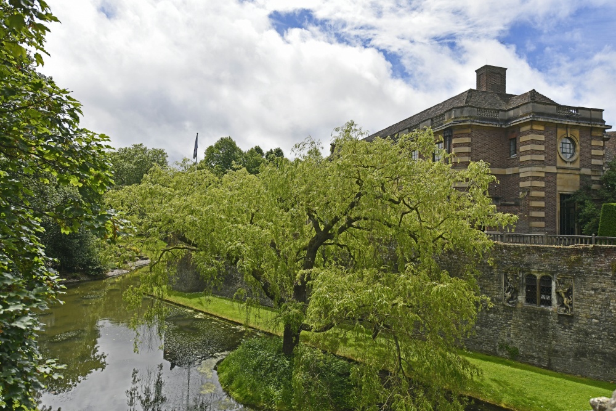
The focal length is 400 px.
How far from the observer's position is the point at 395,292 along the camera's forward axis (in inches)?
418

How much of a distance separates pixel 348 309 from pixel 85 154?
24.4ft

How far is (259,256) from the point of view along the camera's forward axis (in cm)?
1328

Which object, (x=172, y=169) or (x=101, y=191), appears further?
(x=172, y=169)

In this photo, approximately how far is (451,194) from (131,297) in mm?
12088

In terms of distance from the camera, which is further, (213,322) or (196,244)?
(213,322)

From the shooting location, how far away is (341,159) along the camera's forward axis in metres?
12.4

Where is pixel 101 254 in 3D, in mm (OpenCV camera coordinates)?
(-7711, 1839, 14828)

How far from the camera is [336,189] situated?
12391mm

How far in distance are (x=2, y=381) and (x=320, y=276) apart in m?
7.60

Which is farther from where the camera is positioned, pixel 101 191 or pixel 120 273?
pixel 120 273

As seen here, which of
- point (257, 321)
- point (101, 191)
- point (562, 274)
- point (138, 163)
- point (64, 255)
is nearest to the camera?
point (101, 191)

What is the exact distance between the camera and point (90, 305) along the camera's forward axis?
91.0ft

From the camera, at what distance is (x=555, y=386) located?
47.7ft

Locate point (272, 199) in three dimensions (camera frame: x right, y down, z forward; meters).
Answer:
(-1.26, -0.22, 14.19)

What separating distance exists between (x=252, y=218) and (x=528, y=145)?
19.1 meters

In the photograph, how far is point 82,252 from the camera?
1380 inches

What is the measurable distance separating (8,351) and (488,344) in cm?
1836

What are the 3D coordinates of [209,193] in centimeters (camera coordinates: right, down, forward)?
(-393, -46, 1578)

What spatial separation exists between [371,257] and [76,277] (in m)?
32.1

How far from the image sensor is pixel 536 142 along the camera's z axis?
81.2ft

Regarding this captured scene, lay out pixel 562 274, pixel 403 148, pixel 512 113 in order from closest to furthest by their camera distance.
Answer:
1. pixel 403 148
2. pixel 562 274
3. pixel 512 113

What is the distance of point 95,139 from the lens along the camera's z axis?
652cm
